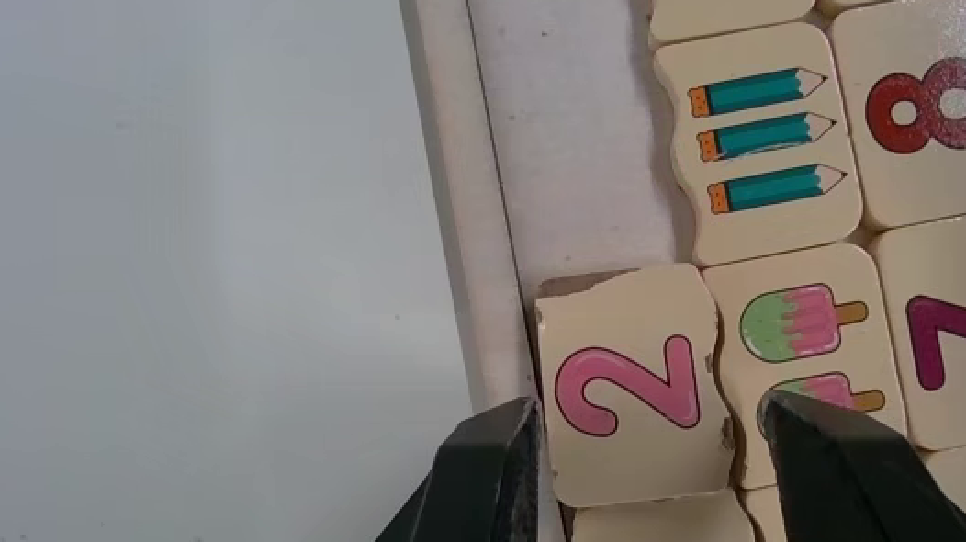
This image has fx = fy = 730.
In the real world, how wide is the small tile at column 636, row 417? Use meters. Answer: about 0.026 m
